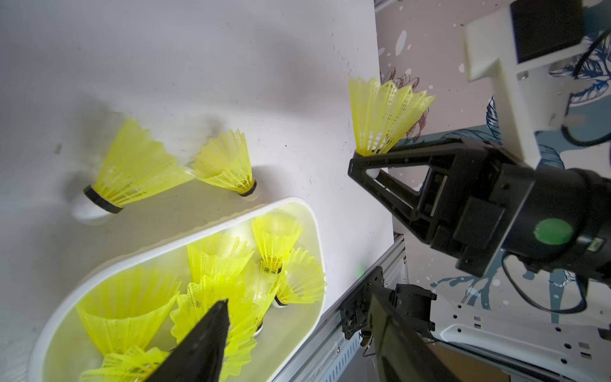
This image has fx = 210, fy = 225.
Q1. Which side would I find the shuttlecock at x=387, y=108 on relative to my fingers, left or right?
A1. right

Q2. Need the vertical delta between the gripper's pointing axis and the storage box at x=300, y=317 in tool coordinates.
A2. 17.5 cm down

Q3. What is the vertical displacement of the shuttlecock at x=387, y=108 from the gripper axis in the gripper's frame?
A3. 6.5 cm up

